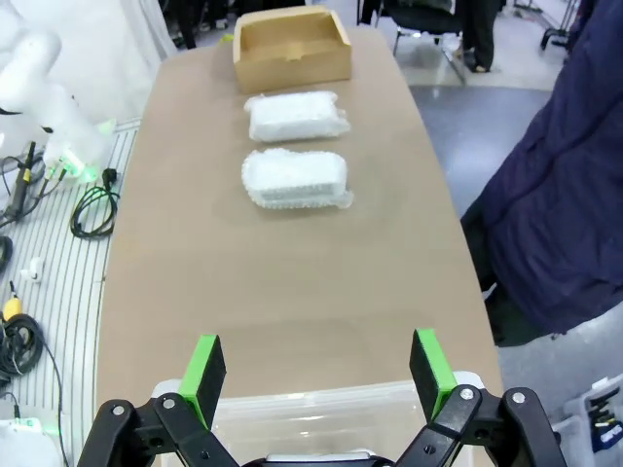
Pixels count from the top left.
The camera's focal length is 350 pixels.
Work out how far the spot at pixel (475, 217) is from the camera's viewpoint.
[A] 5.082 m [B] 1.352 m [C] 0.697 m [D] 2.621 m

[C]

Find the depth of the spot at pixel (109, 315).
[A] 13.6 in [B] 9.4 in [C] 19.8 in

[C]

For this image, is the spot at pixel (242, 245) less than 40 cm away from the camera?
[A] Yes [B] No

[B]

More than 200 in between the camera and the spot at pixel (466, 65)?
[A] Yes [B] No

[B]

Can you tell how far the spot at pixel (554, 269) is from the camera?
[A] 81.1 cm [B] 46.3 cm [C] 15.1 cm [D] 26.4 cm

[B]

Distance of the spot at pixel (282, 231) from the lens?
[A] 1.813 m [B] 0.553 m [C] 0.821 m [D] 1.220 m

[B]

